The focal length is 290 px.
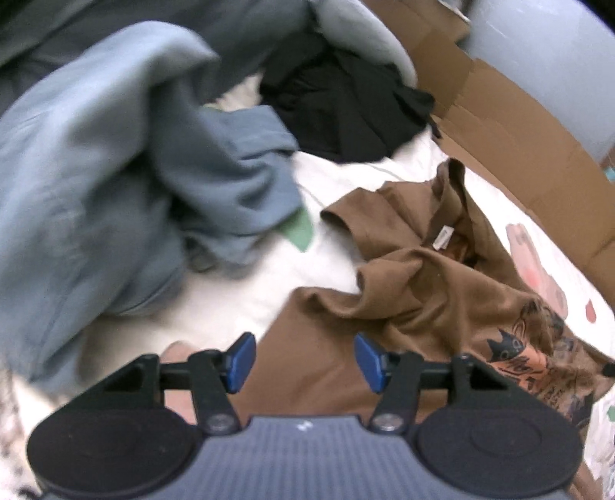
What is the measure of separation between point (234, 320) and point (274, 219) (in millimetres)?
94

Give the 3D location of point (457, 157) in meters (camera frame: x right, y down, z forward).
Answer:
(0.334, -0.255, 0.531)

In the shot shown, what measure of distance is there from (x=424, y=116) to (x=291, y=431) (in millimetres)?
457

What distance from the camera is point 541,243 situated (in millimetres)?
430

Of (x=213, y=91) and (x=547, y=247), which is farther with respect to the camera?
(x=547, y=247)

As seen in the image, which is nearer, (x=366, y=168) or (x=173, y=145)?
(x=173, y=145)

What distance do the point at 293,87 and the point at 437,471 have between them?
0.43 meters

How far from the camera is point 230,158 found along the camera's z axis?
0.681ft

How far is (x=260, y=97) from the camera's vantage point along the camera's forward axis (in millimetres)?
359

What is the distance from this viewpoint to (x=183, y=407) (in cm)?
19.1

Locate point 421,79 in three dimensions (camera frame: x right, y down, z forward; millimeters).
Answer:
(271, -458, 520)

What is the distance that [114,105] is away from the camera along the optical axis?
99mm

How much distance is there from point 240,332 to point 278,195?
0.13 meters

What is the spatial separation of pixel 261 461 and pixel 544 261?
23.10 inches

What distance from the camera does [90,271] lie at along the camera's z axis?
131 millimetres

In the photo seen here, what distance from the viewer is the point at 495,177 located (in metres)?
0.55

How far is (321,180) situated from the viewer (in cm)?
32.3

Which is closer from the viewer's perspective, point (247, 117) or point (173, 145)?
point (173, 145)

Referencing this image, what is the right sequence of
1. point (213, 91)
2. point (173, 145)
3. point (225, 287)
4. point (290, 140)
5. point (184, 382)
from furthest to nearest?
1. point (213, 91)
2. point (290, 140)
3. point (225, 287)
4. point (173, 145)
5. point (184, 382)

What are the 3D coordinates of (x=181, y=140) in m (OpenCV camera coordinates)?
(-0.088, -0.092, 0.169)

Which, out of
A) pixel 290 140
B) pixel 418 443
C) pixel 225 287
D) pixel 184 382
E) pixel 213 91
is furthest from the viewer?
pixel 213 91

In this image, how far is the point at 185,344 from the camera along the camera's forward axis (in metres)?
0.21

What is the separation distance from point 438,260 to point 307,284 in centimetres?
11.7
